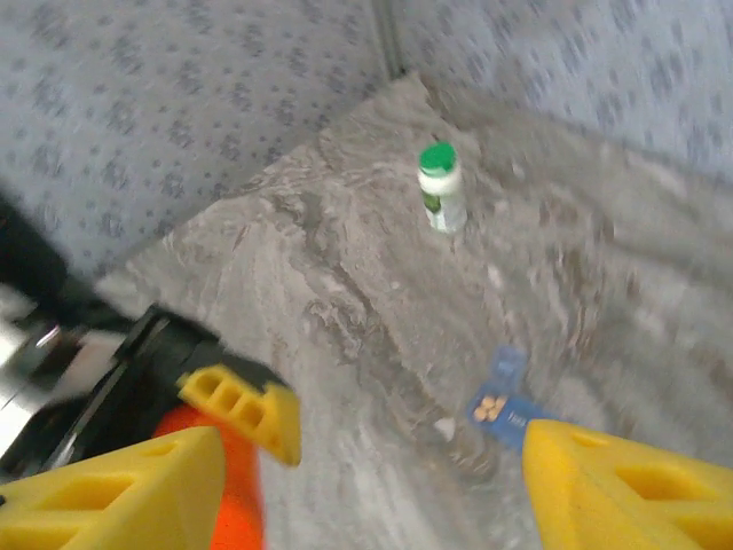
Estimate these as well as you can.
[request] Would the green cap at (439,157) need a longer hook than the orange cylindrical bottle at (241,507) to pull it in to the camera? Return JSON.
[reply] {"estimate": "yes"}
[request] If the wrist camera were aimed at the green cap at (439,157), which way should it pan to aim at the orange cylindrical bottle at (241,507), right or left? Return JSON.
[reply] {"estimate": "left"}
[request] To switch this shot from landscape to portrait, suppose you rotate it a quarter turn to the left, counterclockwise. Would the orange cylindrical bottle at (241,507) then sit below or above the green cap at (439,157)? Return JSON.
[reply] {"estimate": "below"}
